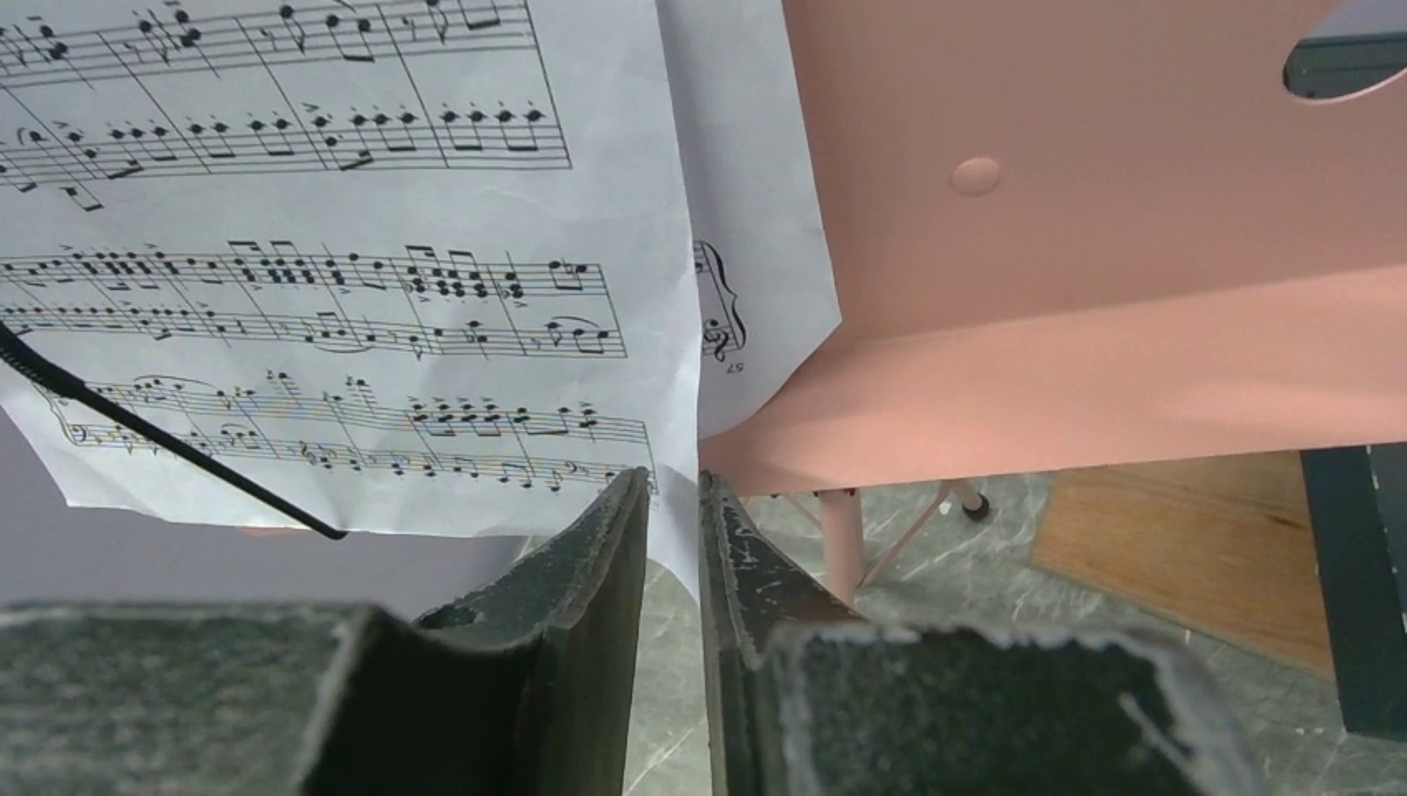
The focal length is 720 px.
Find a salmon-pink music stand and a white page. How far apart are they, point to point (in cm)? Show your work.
Salmon-pink music stand: at (1115, 228), depth ≈ 13.2 cm
White page: at (759, 249), depth ≈ 13.3 cm
Gap across the image ≈ 6.6 cm
Depth gap = 13.3 - 13.2 = 0.1 cm
Straight-line distance = √(gap across the image² + depth gap²) = √(6.6² + 0.1²) = 6.6 cm
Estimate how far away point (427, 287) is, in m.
0.138
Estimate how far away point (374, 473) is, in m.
0.177
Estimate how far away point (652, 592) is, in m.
0.595
